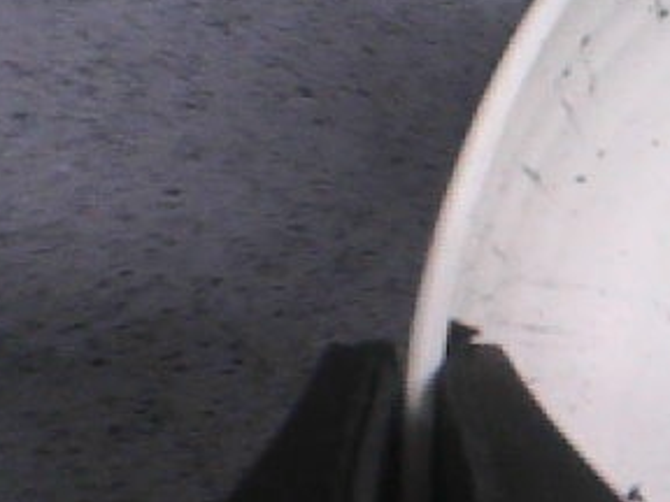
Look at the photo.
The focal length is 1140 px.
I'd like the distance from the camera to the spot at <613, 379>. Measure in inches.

I'd estimate 6.2 in.

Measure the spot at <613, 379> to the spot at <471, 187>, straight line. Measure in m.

0.052 m

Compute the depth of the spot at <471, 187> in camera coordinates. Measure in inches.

Close to 4.7 in.

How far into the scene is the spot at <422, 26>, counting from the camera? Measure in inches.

12.8 in.

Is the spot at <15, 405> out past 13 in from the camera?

nope

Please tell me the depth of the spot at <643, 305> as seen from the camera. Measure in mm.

Its depth is about 162 mm.

